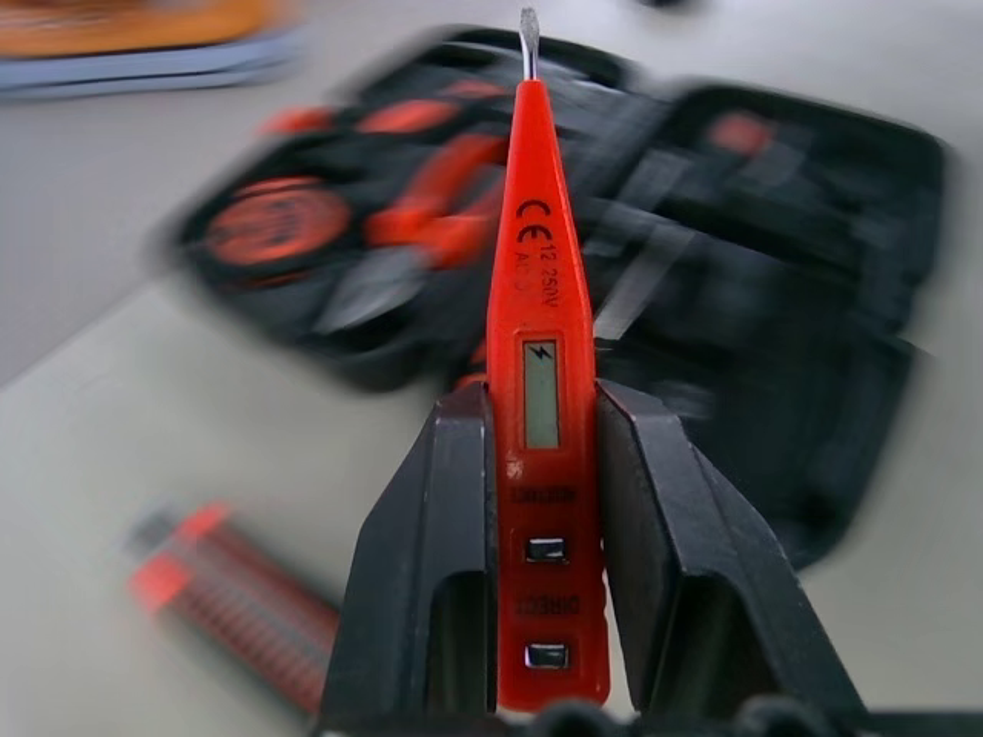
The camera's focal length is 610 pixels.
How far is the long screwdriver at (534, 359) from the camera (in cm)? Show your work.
Real size: about 1.6 cm
Edges: (489, 361), (593, 358)
Apparent size = sqrt((593 - 489)^2 + (361 - 358)^2) = 104 px
Depth = focal length * real size / apparent size = 610 * 1.6 / 104 = 9.4 cm
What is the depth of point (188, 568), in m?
0.19
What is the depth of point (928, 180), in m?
0.28
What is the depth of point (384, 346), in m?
0.23
